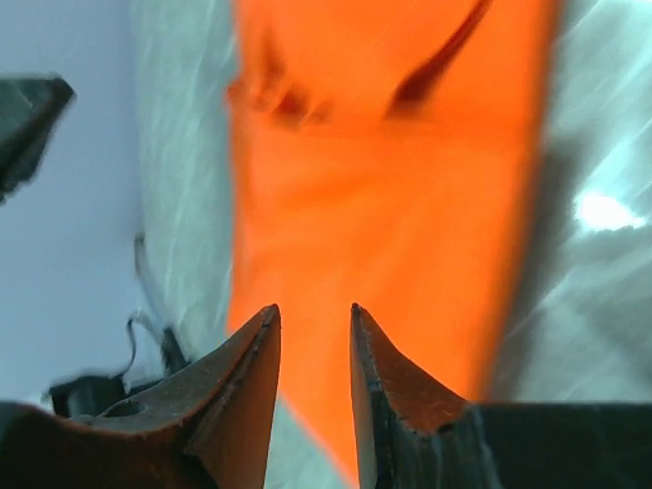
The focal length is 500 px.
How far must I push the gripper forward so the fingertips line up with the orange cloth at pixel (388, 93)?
7.5 cm
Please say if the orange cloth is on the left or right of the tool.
Right
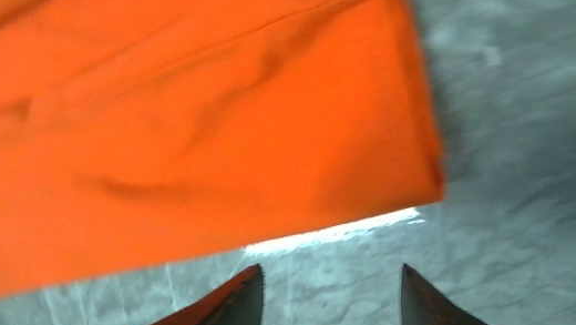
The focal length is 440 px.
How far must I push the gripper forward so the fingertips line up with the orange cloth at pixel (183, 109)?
7.6 cm
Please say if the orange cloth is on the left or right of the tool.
Left
